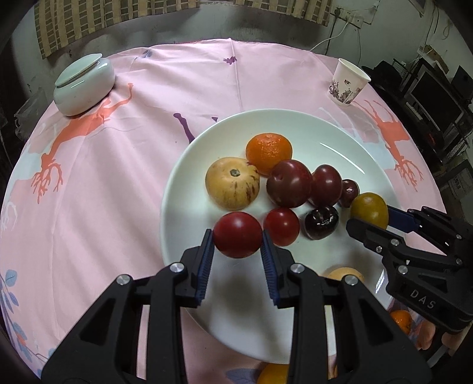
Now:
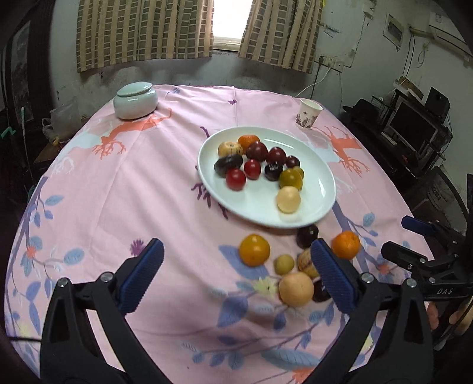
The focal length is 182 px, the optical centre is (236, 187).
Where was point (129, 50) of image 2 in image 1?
[96, 18]
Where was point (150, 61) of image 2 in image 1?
[122, 24]
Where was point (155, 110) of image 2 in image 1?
[112, 90]
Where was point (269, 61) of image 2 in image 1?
[276, 9]
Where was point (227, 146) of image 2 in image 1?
[226, 177]
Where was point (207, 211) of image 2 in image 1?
hidden
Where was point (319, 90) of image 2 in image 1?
[335, 45]
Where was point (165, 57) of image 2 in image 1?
[137, 15]
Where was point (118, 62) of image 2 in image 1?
[85, 35]
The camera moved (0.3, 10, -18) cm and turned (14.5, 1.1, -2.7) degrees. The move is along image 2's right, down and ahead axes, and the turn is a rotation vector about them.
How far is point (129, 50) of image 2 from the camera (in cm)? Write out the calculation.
In image 1: (96, 18)
Lens distortion: too large to triangulate
Depth ≈ 72.0 cm
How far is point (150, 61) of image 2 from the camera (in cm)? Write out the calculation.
In image 1: (122, 24)
Lens distortion: too large to triangulate
Depth ≈ 83.6 cm
